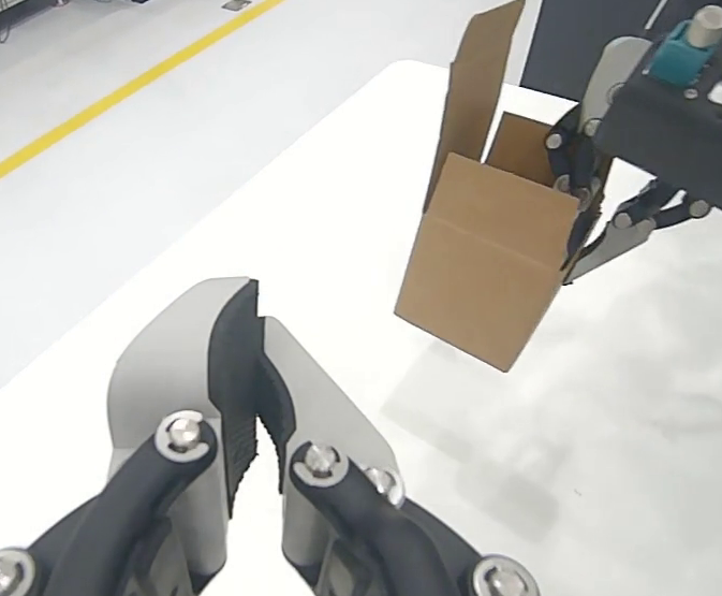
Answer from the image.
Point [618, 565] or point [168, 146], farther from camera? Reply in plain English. Point [168, 146] lies farther out.
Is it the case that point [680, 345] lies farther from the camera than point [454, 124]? Yes
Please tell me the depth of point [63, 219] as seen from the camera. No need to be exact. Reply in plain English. Estimated at 1541 mm.
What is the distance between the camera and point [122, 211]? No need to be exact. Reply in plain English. Around 1574 mm.
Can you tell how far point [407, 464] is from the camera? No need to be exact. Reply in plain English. The camera is 422 mm from point [407, 464].
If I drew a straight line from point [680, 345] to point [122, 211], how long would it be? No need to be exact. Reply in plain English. Somewhere around 1531 mm.
